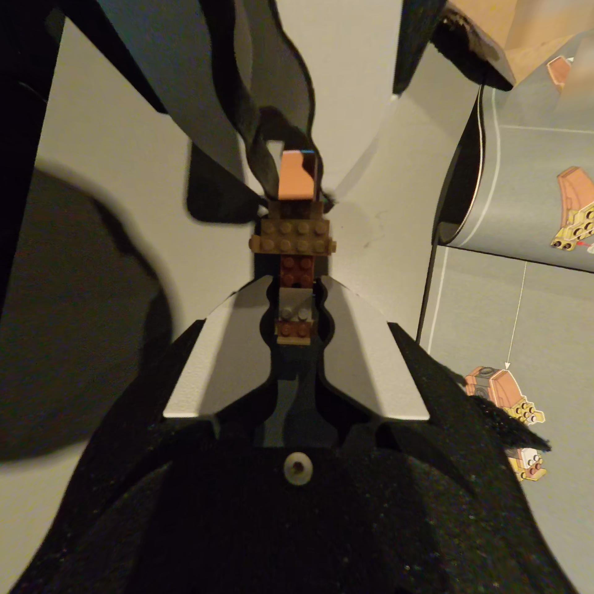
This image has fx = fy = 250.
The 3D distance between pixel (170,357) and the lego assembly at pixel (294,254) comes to 2.6 in.
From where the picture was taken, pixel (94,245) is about 6.4 in away.
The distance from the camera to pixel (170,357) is 3.1 in.
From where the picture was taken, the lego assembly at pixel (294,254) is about 4.6 in away.
